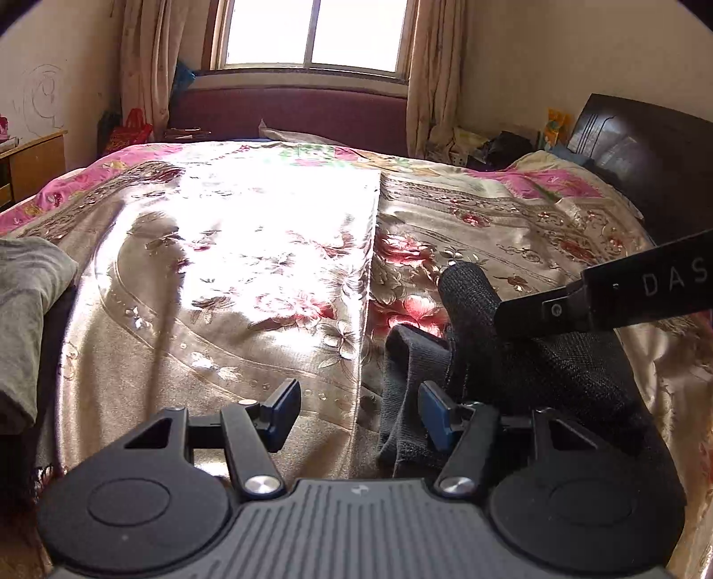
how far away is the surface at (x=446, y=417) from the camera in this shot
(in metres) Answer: 0.098
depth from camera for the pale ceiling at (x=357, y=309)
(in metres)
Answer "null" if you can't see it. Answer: null
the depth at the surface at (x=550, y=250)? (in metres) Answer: 0.607
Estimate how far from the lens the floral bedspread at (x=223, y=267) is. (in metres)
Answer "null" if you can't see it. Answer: 0.327
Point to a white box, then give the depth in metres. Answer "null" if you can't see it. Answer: null
